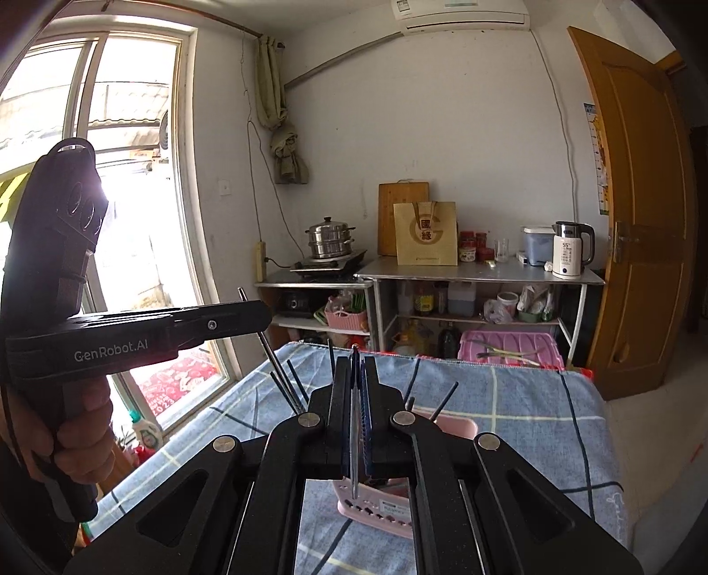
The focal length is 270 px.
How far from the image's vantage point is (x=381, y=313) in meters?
1.357

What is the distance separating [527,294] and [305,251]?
4.710 feet

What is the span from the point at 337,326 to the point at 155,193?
2.903 meters

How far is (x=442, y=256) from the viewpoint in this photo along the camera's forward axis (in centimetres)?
128.8

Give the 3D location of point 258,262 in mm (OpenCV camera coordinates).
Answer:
(-549, -201, 1524)

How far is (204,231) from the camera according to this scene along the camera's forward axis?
1225mm

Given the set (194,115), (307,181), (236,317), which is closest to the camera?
(236,317)

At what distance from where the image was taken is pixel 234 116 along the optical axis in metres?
1.222

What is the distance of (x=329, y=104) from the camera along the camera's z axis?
1.462m

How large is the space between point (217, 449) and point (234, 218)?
1524 millimetres

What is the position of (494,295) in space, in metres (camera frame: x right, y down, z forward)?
(0.825, -0.012, 1.435)

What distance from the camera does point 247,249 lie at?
147.3 cm

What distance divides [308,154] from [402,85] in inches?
30.52

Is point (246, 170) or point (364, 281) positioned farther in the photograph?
point (246, 170)

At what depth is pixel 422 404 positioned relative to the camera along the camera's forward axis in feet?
1.499

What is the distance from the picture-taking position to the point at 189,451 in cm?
37.3

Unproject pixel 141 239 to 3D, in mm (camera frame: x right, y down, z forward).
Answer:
(-2658, -737, 2636)

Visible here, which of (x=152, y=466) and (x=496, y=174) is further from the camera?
(x=496, y=174)

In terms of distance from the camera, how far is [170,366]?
192.1 cm

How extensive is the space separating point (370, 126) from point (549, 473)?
1767mm

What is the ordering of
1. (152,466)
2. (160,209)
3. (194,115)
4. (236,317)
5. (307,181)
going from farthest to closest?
1. (160,209)
2. (307,181)
3. (194,115)
4. (152,466)
5. (236,317)

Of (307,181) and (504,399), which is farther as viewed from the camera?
(307,181)

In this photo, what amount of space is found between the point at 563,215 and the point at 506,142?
516mm
